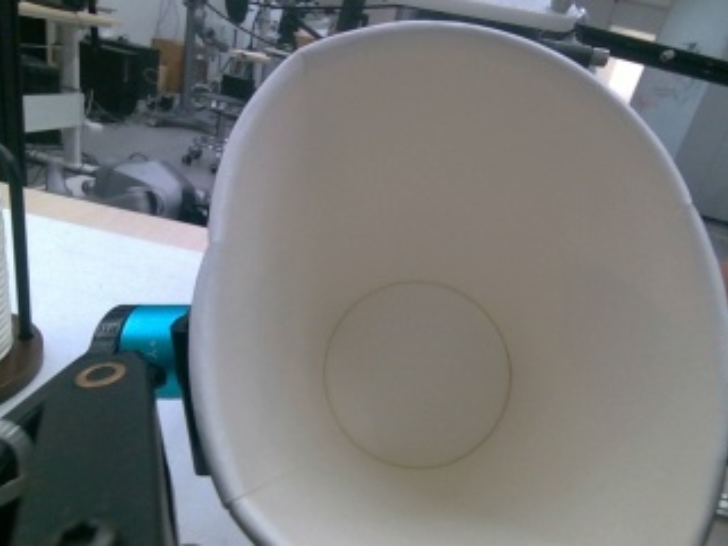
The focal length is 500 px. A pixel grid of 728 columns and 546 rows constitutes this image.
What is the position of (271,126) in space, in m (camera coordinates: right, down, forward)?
(-0.014, -0.023, 0.078)

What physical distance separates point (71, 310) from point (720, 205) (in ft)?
16.100

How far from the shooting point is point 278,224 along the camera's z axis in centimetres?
8.2

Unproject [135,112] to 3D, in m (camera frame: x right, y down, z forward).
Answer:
(-1.504, -1.059, 3.311)

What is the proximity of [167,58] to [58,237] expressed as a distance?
350.5 centimetres

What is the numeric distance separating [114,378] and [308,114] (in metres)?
0.049

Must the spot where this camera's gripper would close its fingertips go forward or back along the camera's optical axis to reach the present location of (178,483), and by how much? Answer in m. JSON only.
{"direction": "forward", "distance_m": 0.142}

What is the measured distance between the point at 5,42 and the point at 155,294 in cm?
111.6

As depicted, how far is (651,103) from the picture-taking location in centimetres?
400.9

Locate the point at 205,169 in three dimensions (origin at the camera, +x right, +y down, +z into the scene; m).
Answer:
(-0.868, -0.572, 2.762)

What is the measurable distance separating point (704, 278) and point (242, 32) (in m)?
3.616

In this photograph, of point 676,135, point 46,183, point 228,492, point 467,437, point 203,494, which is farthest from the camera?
point 676,135

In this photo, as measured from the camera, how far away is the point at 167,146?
119.86 inches

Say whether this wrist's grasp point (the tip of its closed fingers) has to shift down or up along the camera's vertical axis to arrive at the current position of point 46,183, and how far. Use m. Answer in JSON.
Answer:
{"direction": "up", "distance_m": 0.400}

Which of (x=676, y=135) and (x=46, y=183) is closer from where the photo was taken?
(x=46, y=183)

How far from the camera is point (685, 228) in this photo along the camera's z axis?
0.247 feet

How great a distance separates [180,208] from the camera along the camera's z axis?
1.945 metres

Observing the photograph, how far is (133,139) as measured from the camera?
3016 millimetres

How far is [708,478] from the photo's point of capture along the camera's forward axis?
0.066 meters

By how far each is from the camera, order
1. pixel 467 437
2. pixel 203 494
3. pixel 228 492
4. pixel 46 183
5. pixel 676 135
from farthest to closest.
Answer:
pixel 676 135
pixel 46 183
pixel 203 494
pixel 467 437
pixel 228 492

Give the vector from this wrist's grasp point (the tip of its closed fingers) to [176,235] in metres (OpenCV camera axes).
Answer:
(-0.223, -0.049, 0.447)

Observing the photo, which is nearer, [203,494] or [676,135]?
[203,494]

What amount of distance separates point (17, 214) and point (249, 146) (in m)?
0.278

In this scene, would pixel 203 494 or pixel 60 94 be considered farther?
pixel 60 94

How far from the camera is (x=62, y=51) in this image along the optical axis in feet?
7.750

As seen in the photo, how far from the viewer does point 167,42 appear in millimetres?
3427

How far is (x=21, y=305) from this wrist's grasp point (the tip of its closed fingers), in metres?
0.297
